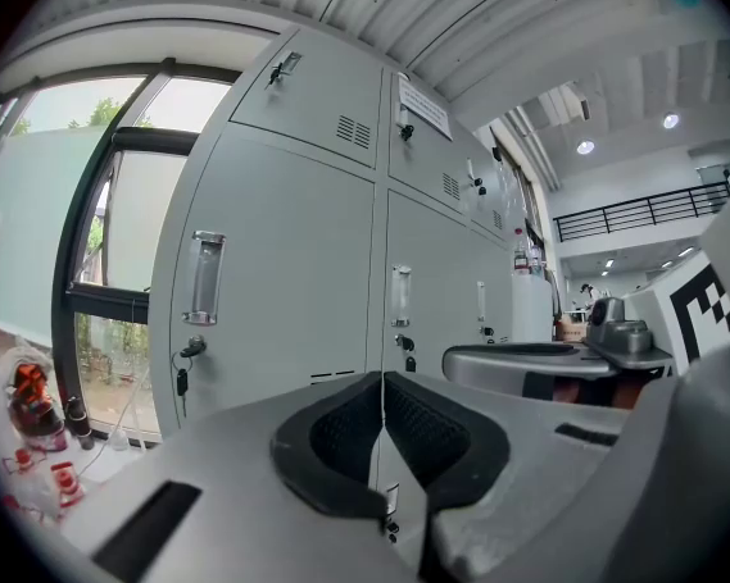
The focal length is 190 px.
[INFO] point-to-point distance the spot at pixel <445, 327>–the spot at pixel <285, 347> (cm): 31.7
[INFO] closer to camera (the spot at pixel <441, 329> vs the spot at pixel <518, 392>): spot at pixel <518, 392>
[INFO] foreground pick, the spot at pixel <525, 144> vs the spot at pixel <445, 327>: spot at pixel <445, 327>
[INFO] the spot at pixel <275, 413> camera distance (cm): 6.8
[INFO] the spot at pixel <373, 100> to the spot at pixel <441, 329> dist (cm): 54.6
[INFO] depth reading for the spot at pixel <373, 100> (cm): 32.8
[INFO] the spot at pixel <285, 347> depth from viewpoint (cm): 23.8
